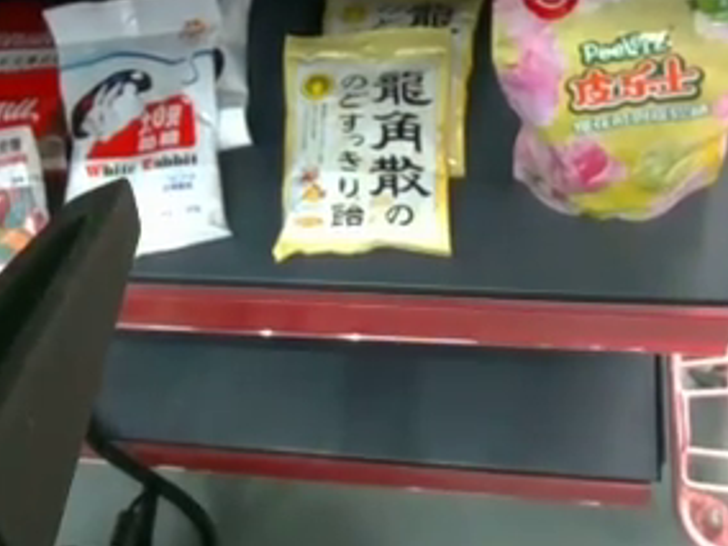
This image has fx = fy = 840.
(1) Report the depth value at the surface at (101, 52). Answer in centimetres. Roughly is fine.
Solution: It's roughly 67 cm from the lens.
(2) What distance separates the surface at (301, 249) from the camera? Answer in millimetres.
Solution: It's 615 mm away.
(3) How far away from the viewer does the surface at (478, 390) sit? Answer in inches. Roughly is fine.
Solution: Roughly 39 in.
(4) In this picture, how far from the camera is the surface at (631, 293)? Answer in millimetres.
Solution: That's 590 mm.
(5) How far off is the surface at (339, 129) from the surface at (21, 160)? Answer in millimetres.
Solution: approx 249 mm
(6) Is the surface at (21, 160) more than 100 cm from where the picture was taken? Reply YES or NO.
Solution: NO
